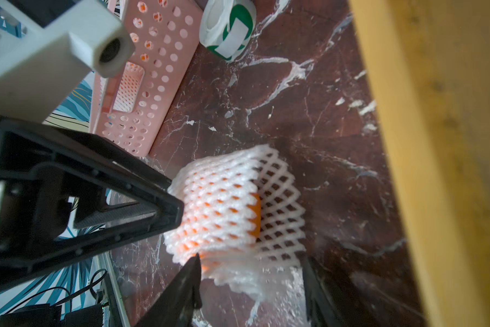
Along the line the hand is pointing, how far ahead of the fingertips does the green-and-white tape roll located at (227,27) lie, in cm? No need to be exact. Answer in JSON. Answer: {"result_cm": 12}
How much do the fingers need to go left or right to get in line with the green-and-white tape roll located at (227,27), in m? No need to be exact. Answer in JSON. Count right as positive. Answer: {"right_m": -0.02}
